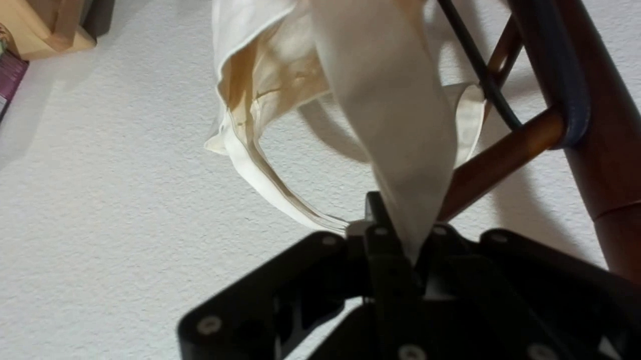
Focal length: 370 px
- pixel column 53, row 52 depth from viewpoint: 70.2 cm.
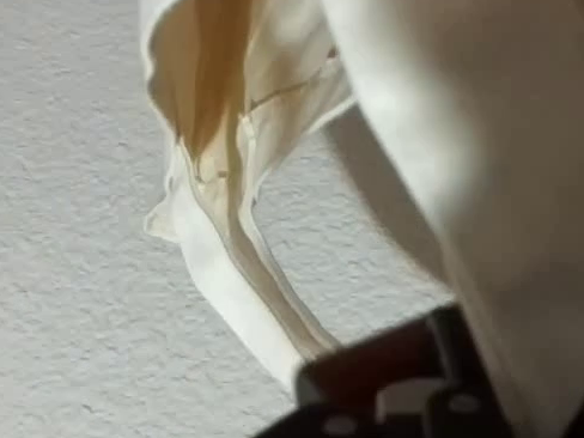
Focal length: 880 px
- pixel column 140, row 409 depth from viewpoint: 48.1 cm.
